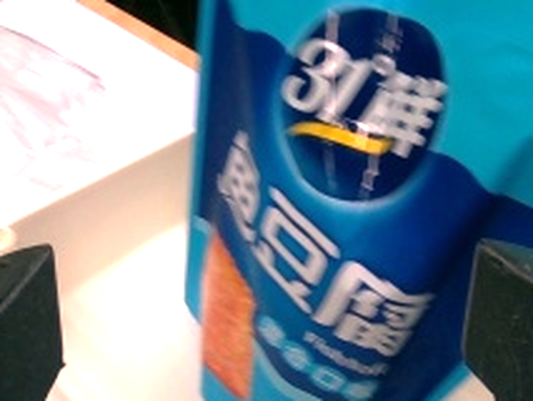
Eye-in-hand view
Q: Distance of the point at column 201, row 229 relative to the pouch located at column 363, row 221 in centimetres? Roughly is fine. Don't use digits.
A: twelve centimetres
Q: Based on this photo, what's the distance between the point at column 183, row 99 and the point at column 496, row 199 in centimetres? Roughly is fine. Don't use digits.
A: forty-three centimetres
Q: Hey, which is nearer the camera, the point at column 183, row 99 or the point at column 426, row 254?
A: the point at column 426, row 254
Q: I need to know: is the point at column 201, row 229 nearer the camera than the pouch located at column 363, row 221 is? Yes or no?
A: no
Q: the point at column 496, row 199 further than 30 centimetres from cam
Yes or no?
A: no
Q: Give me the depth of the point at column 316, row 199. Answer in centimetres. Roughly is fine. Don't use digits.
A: twenty centimetres
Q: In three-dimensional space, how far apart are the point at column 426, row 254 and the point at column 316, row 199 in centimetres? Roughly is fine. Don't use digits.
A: four centimetres
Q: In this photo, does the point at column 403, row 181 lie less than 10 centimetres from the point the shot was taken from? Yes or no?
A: no
